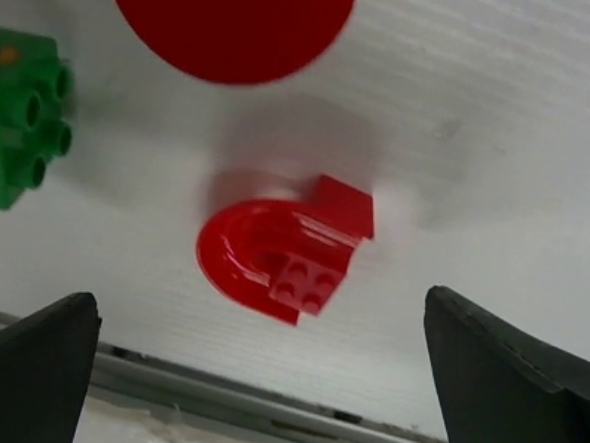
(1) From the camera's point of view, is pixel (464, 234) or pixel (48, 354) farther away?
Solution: pixel (464, 234)
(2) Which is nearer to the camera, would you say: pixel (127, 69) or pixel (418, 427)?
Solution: pixel (127, 69)
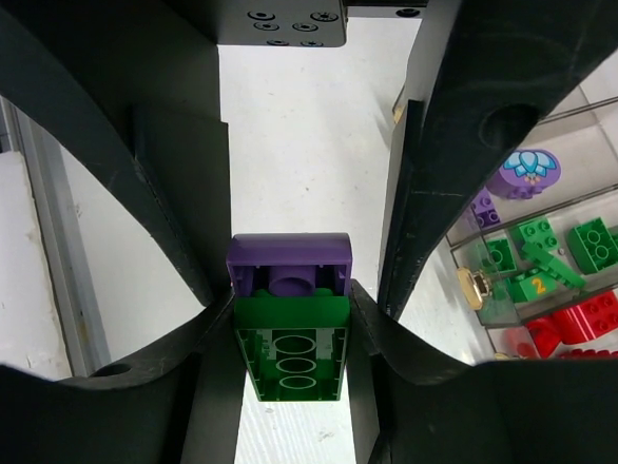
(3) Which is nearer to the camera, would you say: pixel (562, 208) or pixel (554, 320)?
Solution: pixel (554, 320)
